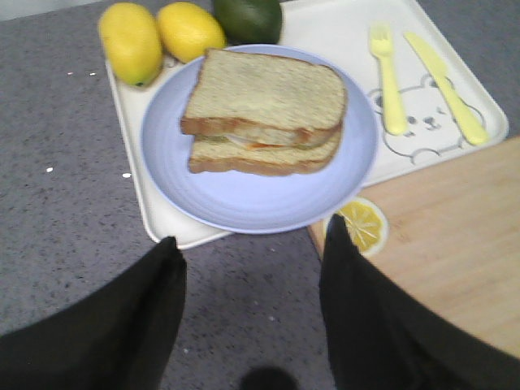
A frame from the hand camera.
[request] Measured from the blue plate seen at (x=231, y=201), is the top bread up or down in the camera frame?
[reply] up
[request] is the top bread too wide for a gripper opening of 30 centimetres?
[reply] nope
